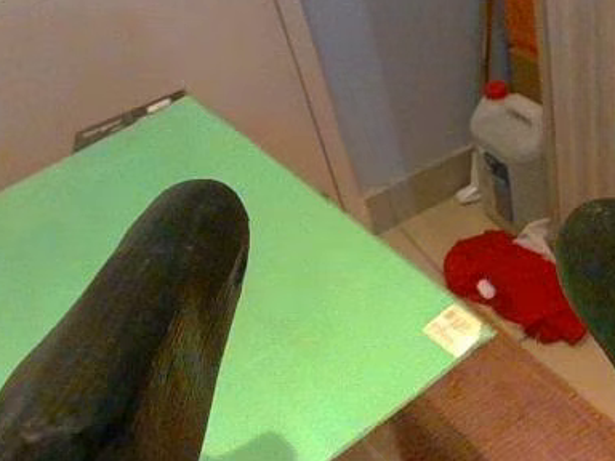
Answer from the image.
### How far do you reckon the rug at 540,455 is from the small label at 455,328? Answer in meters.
About 0.615 metres.

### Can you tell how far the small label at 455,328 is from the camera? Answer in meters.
About 0.372 metres.

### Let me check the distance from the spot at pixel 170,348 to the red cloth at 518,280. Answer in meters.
About 1.060 metres.

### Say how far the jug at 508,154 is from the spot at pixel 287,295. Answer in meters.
About 0.711 metres.

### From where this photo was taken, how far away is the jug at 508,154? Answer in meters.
About 1.034 metres.

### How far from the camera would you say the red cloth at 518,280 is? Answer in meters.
About 1.064 metres.

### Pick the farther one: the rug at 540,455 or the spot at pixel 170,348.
The rug at 540,455.

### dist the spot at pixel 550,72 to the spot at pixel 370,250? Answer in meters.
About 0.535 metres.

